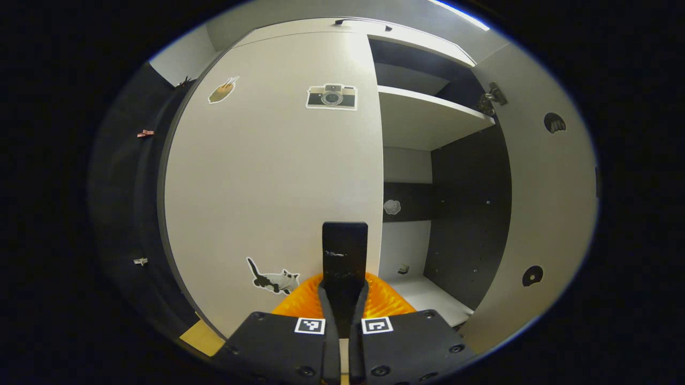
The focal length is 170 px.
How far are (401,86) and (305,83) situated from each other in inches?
12.95

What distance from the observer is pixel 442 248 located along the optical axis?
0.379 metres

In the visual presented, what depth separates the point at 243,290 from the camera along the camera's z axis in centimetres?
13.8

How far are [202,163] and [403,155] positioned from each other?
453 mm

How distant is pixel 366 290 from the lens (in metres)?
0.100

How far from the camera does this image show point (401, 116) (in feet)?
0.794

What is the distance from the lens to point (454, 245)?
0.331 m

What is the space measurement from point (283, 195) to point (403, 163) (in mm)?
386

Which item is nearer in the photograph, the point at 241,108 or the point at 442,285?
the point at 241,108

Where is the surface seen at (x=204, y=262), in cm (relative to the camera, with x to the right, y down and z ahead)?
(-15.7, 9.0, 13.7)

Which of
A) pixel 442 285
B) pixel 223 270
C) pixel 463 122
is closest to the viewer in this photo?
pixel 223 270

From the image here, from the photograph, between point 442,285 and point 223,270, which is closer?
point 223,270

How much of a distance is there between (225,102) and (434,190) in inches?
20.20

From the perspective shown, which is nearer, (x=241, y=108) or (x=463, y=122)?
(x=241, y=108)

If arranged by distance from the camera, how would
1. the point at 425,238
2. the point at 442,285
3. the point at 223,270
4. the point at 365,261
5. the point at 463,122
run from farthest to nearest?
the point at 425,238
the point at 442,285
the point at 463,122
the point at 223,270
the point at 365,261

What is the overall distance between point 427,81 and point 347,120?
345 mm

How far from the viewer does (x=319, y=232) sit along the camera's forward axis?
142 mm

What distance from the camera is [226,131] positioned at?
0.141 meters

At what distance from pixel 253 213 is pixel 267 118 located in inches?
4.12

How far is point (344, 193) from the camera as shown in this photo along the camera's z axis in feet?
0.471

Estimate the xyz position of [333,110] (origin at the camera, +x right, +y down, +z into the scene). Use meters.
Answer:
(-0.006, -0.091, 0.145)

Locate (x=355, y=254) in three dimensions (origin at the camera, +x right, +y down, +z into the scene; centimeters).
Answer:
(1.0, 4.6, 11.0)

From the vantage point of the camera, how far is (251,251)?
14.0 centimetres
